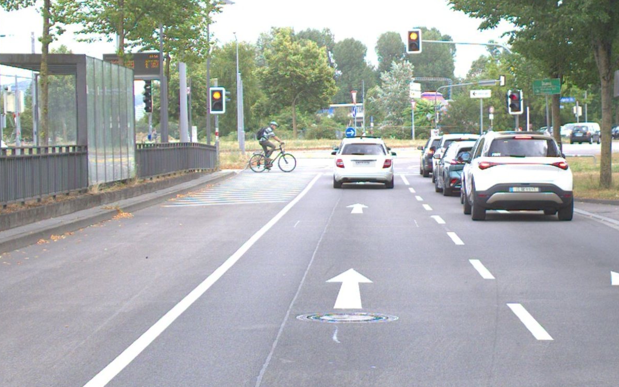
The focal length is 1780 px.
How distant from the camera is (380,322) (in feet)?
48.0

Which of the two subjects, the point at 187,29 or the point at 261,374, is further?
the point at 187,29

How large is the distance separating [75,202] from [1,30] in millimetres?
3588

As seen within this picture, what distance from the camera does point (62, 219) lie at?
95.8ft

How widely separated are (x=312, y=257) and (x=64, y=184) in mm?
9440

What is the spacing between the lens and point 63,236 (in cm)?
2627

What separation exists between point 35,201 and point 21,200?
4.01 ft

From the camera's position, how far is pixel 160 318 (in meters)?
15.0

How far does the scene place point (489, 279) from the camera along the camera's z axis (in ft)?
63.5

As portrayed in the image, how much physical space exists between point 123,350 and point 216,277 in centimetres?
672

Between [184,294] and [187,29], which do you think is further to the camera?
[187,29]

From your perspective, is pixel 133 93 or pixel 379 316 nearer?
pixel 379 316

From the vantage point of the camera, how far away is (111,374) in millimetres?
11456

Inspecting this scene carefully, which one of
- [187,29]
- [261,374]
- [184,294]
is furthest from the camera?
[187,29]

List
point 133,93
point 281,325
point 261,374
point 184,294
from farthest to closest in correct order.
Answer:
point 133,93 → point 184,294 → point 281,325 → point 261,374

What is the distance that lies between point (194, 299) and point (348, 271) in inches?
152

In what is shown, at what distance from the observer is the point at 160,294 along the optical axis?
17.4 m

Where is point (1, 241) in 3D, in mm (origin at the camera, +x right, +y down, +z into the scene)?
(-3992, 624, 23294)

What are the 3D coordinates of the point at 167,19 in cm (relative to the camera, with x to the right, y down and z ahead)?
(-356, -432, 4479)

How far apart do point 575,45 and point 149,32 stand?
13.4 m

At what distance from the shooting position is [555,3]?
4312 cm

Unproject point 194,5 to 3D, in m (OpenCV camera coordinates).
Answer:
(-2.81, -4.59, 43.77)

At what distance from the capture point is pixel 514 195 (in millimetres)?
31657
